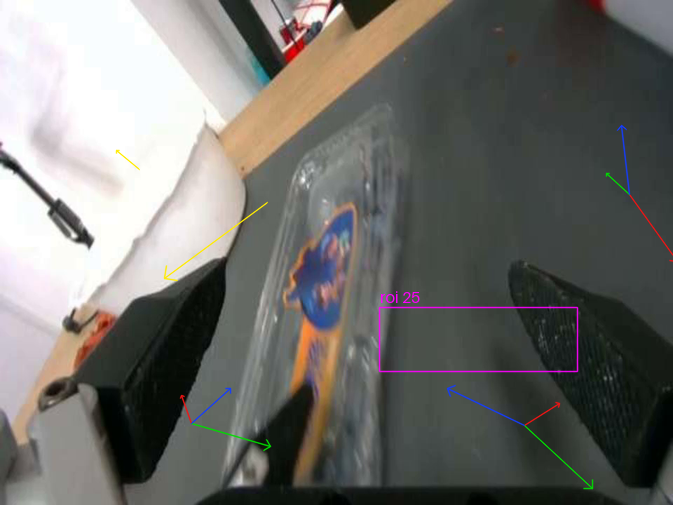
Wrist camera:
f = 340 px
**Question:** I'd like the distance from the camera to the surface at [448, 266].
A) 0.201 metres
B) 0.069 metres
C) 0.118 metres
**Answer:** A)

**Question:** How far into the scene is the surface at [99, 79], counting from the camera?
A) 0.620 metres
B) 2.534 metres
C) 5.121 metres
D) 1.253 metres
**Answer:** A)

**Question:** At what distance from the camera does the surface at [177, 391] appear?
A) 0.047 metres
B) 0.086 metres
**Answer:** B)

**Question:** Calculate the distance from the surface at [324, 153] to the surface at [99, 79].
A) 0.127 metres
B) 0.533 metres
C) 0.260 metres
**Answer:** B)

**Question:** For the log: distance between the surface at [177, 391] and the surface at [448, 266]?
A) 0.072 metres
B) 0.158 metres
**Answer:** B)

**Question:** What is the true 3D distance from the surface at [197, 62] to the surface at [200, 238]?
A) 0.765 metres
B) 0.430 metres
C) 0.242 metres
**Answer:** B)

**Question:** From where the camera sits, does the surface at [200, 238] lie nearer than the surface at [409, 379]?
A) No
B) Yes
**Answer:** A)

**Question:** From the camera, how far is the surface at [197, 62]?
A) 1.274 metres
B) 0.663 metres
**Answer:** B)

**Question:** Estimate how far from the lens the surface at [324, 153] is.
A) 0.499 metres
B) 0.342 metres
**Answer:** B)

